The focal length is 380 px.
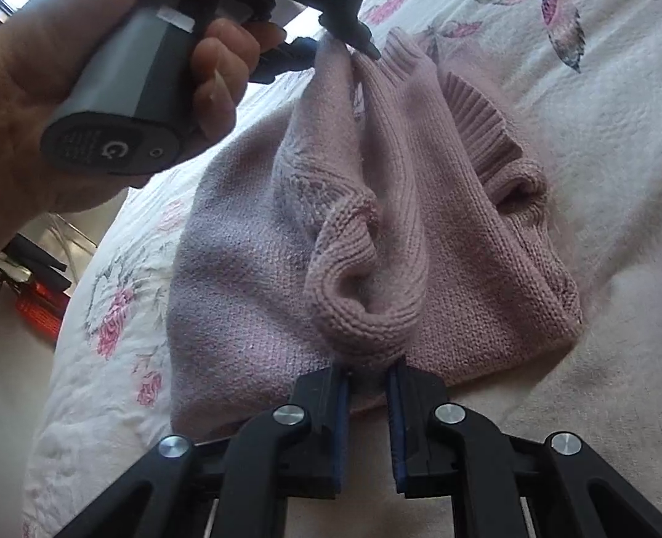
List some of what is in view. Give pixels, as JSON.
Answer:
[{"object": "pink sweater", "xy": [429, 219]}]

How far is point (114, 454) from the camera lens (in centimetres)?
31.1

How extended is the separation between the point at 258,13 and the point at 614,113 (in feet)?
0.630

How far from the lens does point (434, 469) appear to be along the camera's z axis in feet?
0.221

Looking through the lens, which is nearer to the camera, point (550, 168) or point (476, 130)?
point (550, 168)

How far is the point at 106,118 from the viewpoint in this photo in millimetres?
85

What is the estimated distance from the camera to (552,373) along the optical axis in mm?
111

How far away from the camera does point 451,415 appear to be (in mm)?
77

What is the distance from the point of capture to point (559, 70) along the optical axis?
0.562 feet

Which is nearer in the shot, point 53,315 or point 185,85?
point 185,85

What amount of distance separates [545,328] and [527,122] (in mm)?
121

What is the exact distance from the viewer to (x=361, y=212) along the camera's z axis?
0.128 m

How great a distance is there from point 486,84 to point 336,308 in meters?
0.177

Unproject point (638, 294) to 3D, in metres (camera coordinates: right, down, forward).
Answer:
(0.108, 0.011, 0.102)

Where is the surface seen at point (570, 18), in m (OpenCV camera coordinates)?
(0.156, -0.166, 0.173)

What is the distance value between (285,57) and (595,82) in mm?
192

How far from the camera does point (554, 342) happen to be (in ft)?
0.372

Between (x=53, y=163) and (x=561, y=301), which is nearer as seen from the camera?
(x=53, y=163)
